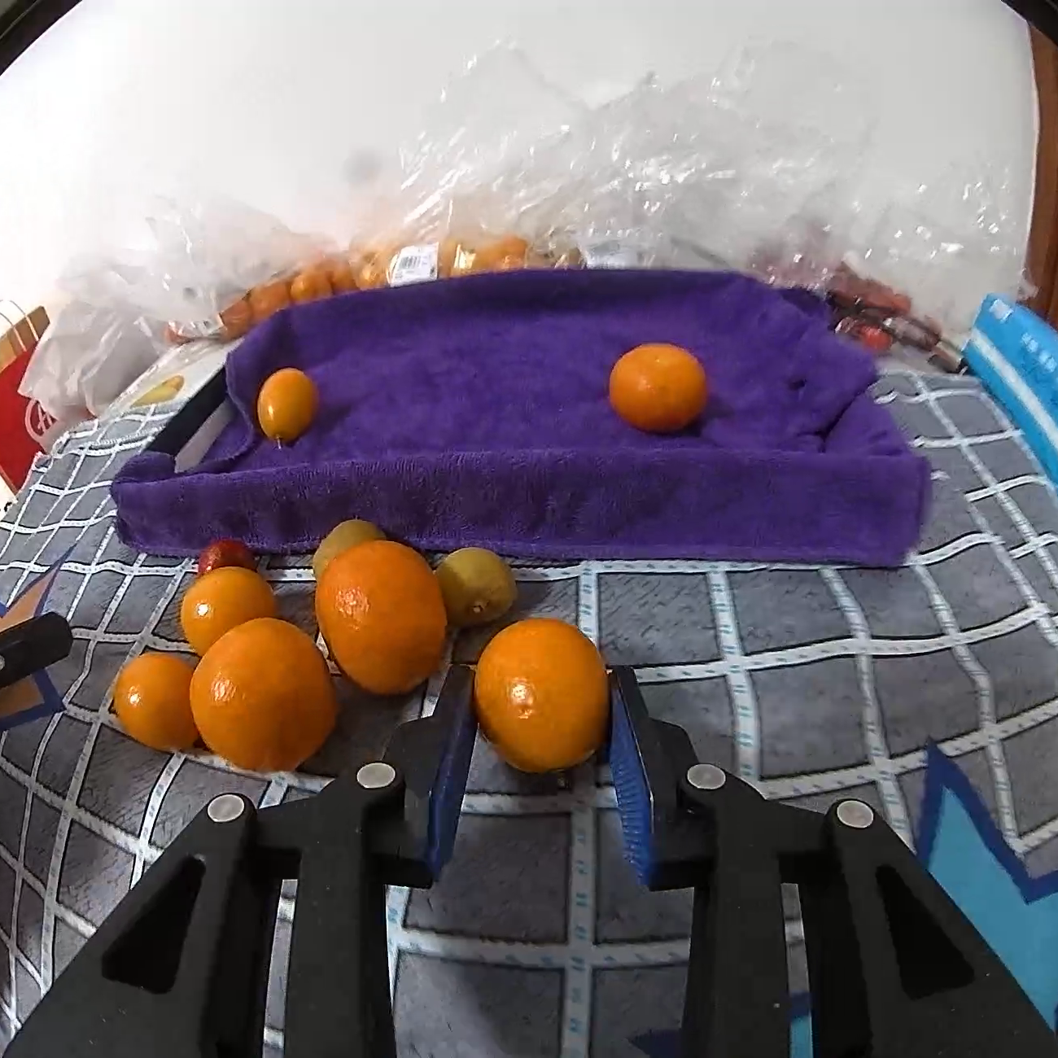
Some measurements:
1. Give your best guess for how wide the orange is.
29 millimetres
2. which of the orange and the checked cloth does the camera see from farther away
the checked cloth
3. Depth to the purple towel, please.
145 millimetres
